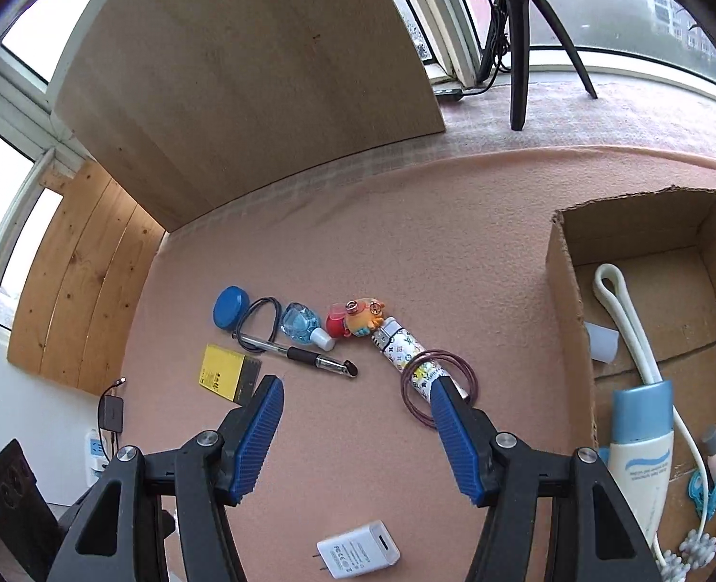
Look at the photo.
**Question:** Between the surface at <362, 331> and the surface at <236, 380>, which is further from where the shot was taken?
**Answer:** surface at <236, 380>

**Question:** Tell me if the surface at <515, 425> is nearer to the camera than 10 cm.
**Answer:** No

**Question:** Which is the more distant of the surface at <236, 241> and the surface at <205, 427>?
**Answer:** surface at <236, 241>

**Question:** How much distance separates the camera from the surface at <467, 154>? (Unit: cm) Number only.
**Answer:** 25.8

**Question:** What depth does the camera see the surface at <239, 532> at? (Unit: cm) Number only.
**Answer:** 19.8

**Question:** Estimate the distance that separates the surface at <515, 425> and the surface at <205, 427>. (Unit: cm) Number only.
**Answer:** 29.8

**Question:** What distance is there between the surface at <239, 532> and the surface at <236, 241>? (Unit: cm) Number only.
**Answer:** 34.8

